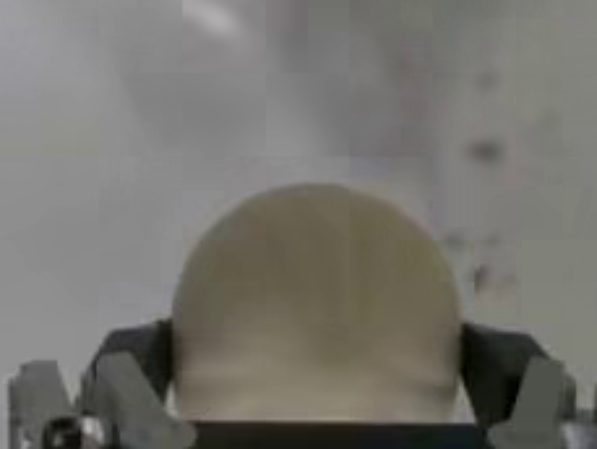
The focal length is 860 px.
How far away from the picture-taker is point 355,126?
0.35 m

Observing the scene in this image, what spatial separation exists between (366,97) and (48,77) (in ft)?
0.42

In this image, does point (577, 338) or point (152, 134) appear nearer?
point (152, 134)

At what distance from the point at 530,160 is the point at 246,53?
0.14 metres

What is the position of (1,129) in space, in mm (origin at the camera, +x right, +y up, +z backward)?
(-117, 38, -332)

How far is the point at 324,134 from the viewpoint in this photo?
1.149 ft

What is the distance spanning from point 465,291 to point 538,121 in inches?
3.24

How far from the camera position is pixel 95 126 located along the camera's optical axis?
339mm

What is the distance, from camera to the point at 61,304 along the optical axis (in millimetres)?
343

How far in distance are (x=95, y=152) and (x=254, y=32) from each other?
8.0 centimetres

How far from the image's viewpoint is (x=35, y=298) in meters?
0.34

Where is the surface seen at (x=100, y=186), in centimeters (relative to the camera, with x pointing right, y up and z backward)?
(-8.0, 1.6, -34.2)

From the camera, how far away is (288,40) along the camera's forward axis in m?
0.34

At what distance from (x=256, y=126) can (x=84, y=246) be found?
84 mm

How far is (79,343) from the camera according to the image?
346 mm

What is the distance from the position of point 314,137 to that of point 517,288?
0.382 feet

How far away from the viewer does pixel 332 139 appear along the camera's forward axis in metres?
0.35

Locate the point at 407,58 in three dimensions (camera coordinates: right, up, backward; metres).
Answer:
(0.047, 0.072, -0.367)

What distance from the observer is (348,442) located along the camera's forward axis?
0.17m
